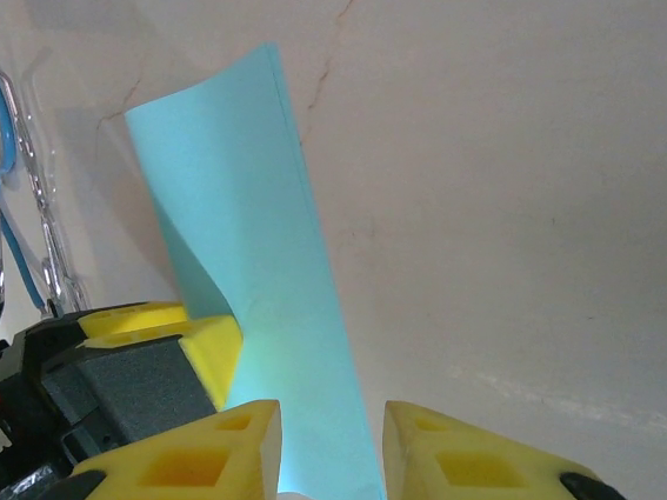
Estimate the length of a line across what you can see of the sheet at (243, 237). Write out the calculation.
Actual size: about 19.5 cm
Edge pixels: (201, 84), (315, 499)
Size in pixels = sqrt((315 - 201)^2 + (499 - 84)^2) = 430 px
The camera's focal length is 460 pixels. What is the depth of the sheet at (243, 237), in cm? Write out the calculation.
Distance = focal length * actual size / size in pixels = 460 * 19.5 / 430 = 20.9 cm
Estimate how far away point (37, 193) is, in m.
0.382
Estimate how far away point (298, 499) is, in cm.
23.1
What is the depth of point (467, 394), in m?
0.141
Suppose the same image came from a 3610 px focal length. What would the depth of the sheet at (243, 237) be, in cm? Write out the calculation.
Distance = focal length * actual size / size in pixels = 3610 * 19.5 / 430 = 163.7 cm
